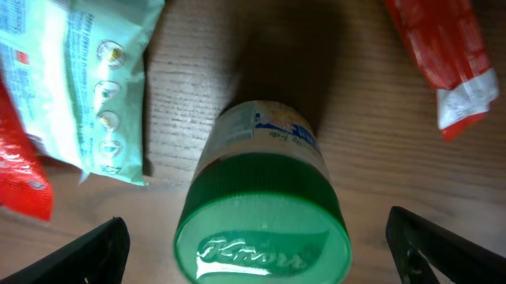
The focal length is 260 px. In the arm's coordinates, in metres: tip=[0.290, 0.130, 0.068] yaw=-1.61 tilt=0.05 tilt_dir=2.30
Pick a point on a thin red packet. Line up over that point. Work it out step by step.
Thin red packet: pixel (436, 23)
Spot straight below the gripper: (250, 234)
Gap right in the picture ~ 0.081 m
Gap up in the picture ~ 0.070 m
Picture right, in the arm's axes = (cos(yaw), sin(yaw)) = (cos(-1.61), sin(-1.61)) = (-0.039, -0.999)
Picture up, in the arm's axes = (-sin(yaw), cos(yaw)) = (0.999, -0.039)
Move = gap right * picture right + gap up * picture up = 0.081 * (-0.039, -0.999) + 0.070 * (0.999, -0.039) = (0.067, -0.084) m
Goal = tip + move = (0.290, 0.130) + (0.067, -0.084) = (0.357, 0.046) m
Length of the move = sqrt(0.067**2 + (-0.084)**2) = 0.107 m
Lined up before the move (within 0.02 m)? 0.107 >= 0.02, so no
